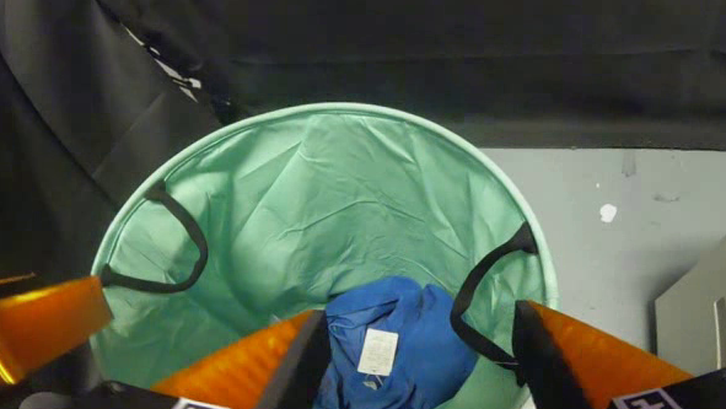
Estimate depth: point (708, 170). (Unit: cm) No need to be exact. approximately 81 cm
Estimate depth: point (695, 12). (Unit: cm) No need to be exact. approximately 50 cm
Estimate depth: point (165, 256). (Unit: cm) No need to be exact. approximately 38 cm
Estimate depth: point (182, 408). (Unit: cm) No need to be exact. approximately 8 cm
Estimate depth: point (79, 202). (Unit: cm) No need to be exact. approximately 89 cm
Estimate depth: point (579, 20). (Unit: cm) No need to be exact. approximately 61 cm
